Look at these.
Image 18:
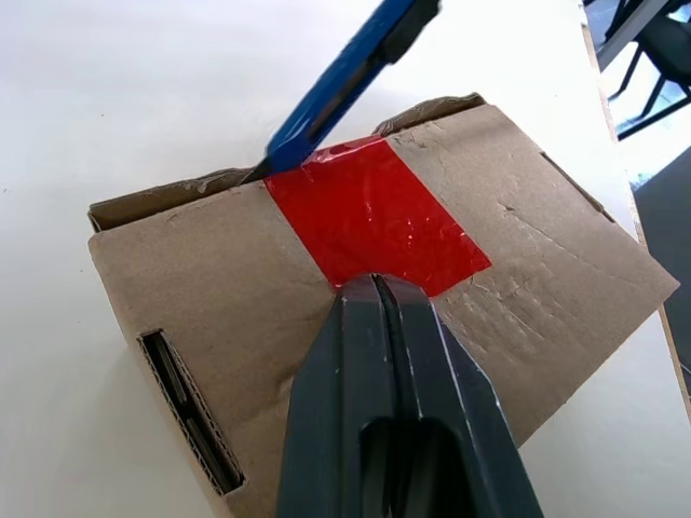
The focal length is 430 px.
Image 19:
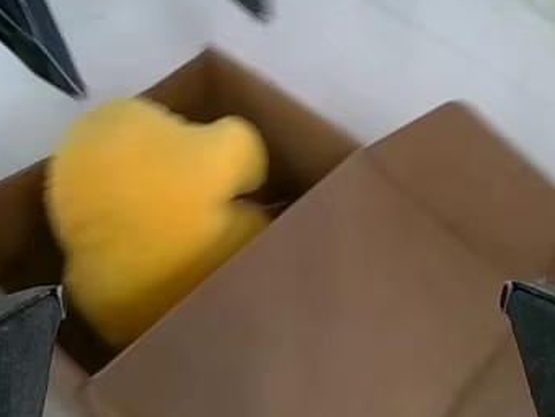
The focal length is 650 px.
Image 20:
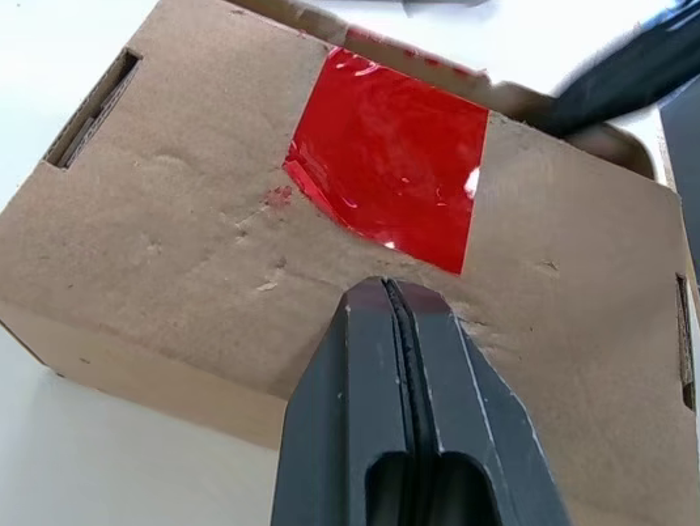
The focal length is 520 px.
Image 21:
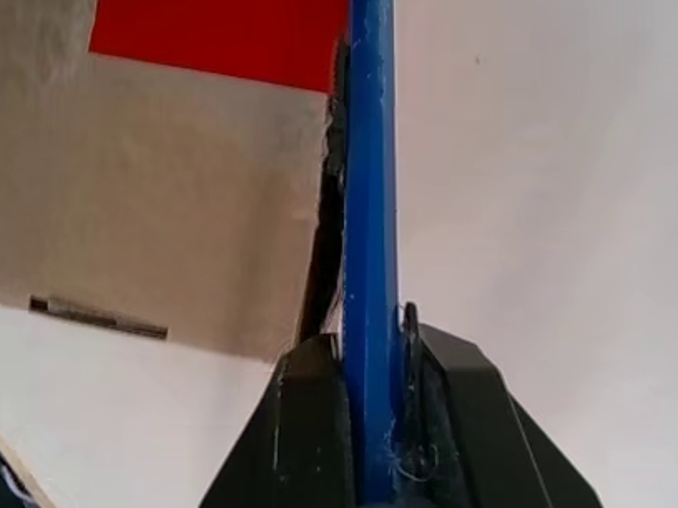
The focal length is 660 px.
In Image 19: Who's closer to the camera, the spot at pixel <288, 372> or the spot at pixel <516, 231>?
the spot at pixel <288, 372>
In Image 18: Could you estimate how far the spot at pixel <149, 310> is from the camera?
9.1cm
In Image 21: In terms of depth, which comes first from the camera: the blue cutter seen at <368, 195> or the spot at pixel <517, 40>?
the blue cutter seen at <368, 195>
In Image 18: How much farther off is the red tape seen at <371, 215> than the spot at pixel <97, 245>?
2.3cm
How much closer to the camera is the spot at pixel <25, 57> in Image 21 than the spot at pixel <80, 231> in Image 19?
10.2cm
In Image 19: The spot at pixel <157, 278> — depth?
23.6cm
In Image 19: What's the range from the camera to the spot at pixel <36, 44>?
22.1cm
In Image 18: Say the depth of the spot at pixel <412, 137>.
14.2cm
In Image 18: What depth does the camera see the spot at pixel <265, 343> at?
9.3cm
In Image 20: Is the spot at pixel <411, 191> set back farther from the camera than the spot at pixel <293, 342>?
yes
